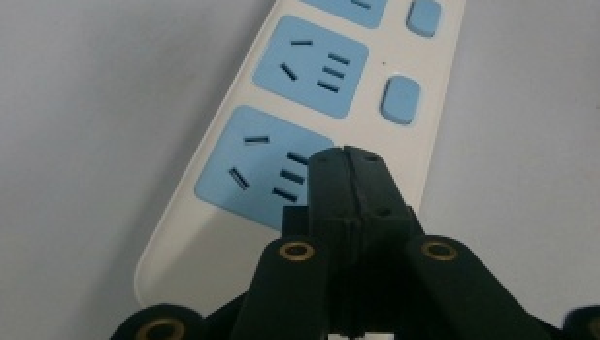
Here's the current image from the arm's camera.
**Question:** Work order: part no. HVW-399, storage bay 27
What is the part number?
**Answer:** The part number is HVW-399.

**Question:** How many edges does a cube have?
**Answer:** Twelve

**Question:** Which has the lower depth value, the spot at column 313, row 191 or the spot at column 544, row 150?
**Answer:** spot at column 313, row 191

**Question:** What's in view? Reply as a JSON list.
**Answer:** ["power strip", "robot gripper"]

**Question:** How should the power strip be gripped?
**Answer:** By its sides, clear of the sockets

**Question:** Please report the distance between the lens and the strip seen at column 319, row 68. [meters] Digits only.
**Answer:** 0.14

**Question:** What's the spatial distance between the spot at column 331, row 107 and the spot at column 218, row 171? [meters] Digits only.
**Answer:** 0.04

**Question:** Camera distance of the spot at column 218, row 171? [meters] Digits only.
**Answer:** 0.12

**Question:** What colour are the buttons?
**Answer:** Light blue

